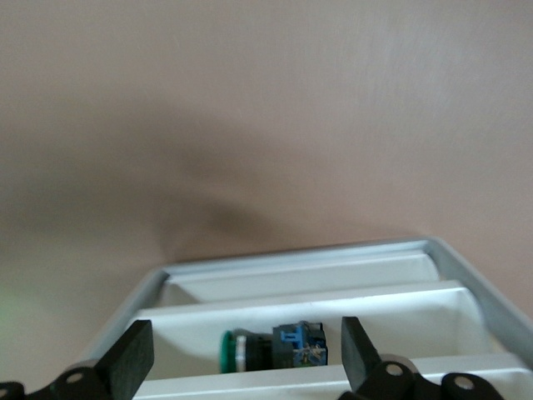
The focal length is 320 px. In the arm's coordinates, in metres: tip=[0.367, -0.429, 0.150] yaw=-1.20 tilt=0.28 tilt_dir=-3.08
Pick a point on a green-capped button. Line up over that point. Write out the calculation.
Green-capped button: pixel (271, 350)
Spot straight below the gripper: (272, 209)
Gap right in the picture ≈ 0.005 m
Gap up in the picture ≈ -0.076 m
Picture right, in the arm's axes = (cos(yaw), sin(yaw)) = (cos(-1.20), sin(-1.20)) = (0.362, -0.932)
Picture up, in the arm's axes = (-sin(yaw), cos(yaw)) = (0.932, 0.362)
Move = gap right * picture right + gap up * picture up = 0.005 * (0.362, -0.932) + (-0.076) * (0.932, 0.362) = (-0.069, -0.032) m
Target = tip + move = (0.367, -0.429) + (-0.069, -0.032) = (0.298, -0.461) m
Distance to move = sqrt((-0.069)^2 + (-0.032)^2) = 0.076 m
Lined up already (within 0.02 m)? 0.076 >= 0.02, so no
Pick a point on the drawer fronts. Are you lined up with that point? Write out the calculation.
Drawer fronts: pixel (333, 275)
Spot straight below the gripper: (272, 209)
Gap right in the picture ≈ 0.059 m
Gap up in the picture ≈ -0.056 m
Picture right, in the arm's axes = (cos(yaw), sin(yaw)) = (cos(-1.20), sin(-1.20)) = (0.362, -0.932)
Picture up, in the arm's axes = (-sin(yaw), cos(yaw)) = (0.932, 0.362)
Move = gap right * picture right + gap up * picture up = 0.059 * (0.362, -0.932) + (-0.056) * (0.932, 0.362) = (-0.031, -0.075) m
Target = tip + move = (0.367, -0.429) + (-0.031, -0.075) = (0.336, -0.504) m
Distance to move = sqrt((-0.031)^2 + (-0.075)^2) = 0.081 m
Lined up (within 0.02 m)? 0.081 >= 0.02, so no
